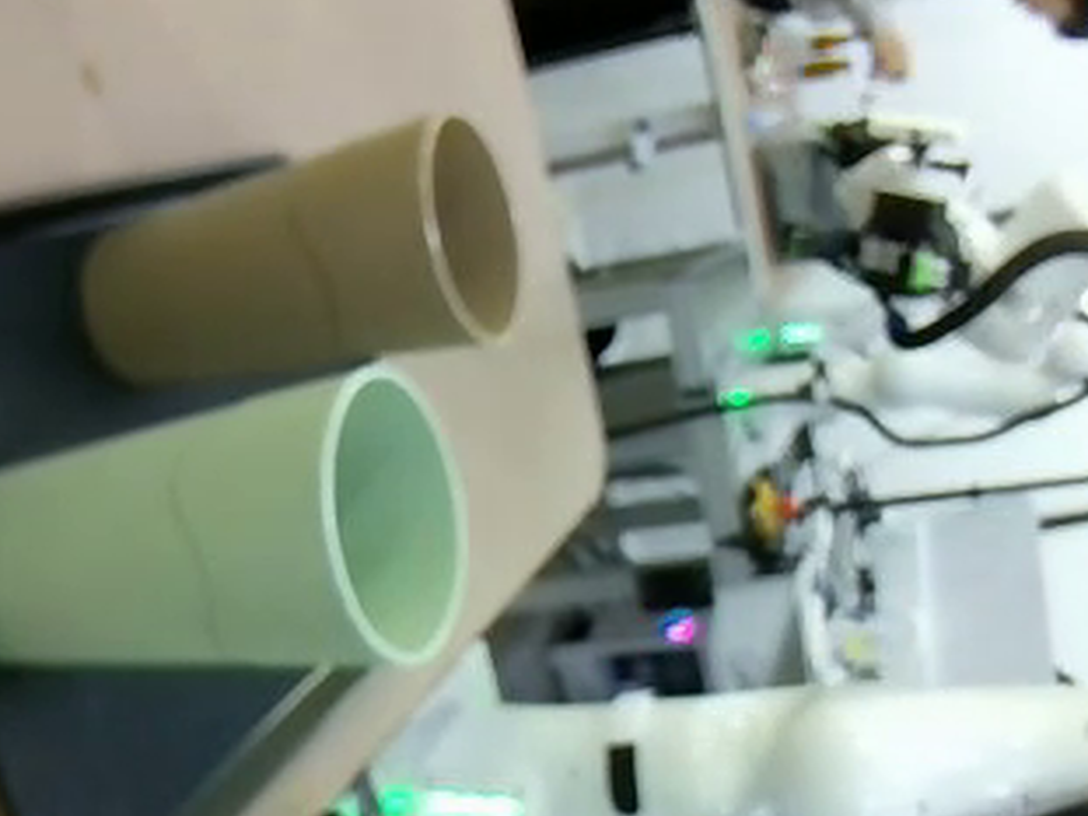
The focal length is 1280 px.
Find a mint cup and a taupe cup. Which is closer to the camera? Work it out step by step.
Mint cup: pixel (271, 530), depth ≈ 33.2 cm
Taupe cup: pixel (365, 250), depth ≈ 41.5 cm
Compare the depths: 33.2 < 41.5
Closer: mint cup
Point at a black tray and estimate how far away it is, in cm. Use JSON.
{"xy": [124, 772], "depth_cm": 48.2}
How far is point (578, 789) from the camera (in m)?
0.968
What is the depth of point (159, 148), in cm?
53.7
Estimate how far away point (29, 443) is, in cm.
44.9
